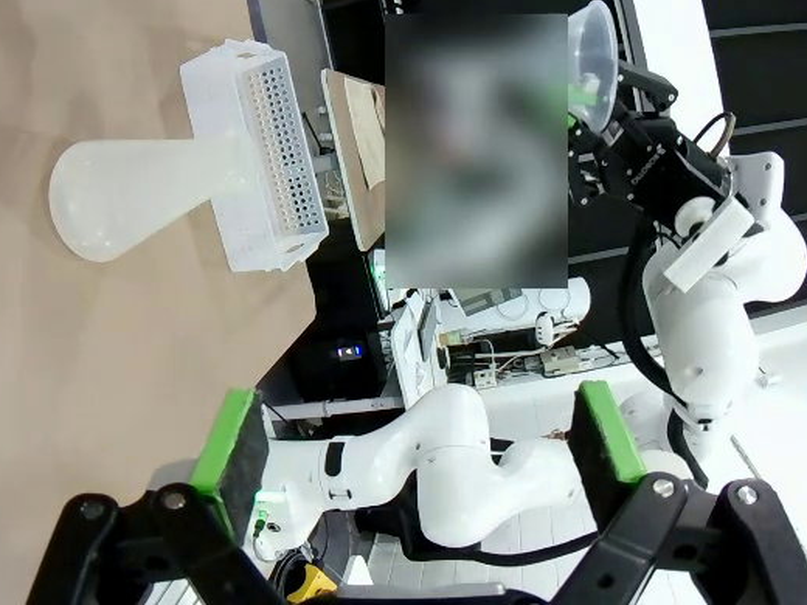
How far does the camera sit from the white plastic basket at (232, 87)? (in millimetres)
612
